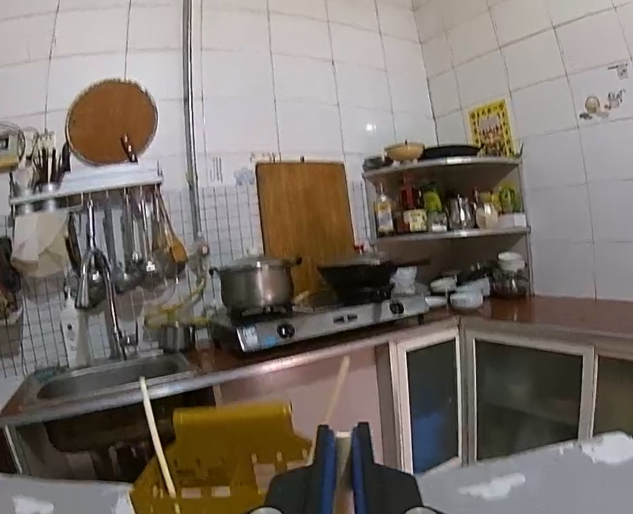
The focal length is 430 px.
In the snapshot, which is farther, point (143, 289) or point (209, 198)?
point (209, 198)

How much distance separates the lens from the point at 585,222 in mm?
1580

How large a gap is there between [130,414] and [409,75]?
2.170m

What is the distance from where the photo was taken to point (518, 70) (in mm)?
1784

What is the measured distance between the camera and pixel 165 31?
164.4 cm

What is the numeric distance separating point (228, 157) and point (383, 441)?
128.4 cm

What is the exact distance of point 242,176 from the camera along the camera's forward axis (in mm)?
1789

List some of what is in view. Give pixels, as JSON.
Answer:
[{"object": "yellow perforated utensil basket", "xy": [213, 480]}]

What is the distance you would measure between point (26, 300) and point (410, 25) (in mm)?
2449

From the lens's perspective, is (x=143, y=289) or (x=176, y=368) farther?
(x=143, y=289)

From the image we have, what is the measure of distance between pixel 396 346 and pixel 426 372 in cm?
18.0

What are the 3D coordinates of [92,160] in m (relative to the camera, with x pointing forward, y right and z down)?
(1.481, -0.862, -0.402)

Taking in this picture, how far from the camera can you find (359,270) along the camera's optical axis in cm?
153.5

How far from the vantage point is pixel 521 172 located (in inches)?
73.07

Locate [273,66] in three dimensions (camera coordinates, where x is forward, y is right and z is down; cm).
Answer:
(188.3, -20.9, -90.3)

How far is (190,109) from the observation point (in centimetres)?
167.2

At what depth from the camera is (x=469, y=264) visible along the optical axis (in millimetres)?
2126

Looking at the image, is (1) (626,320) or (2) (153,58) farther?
(2) (153,58)
